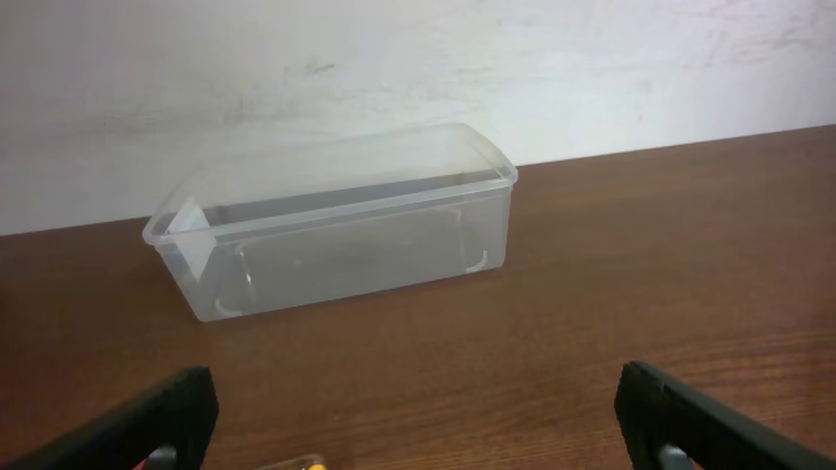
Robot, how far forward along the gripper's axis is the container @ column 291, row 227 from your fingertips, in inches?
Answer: 9.2
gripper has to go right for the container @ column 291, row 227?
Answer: No
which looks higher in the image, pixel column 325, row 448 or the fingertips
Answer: The fingertips
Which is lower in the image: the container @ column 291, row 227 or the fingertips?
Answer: The fingertips
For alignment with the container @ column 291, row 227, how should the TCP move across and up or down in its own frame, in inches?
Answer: left: 3.9, down: 2.7
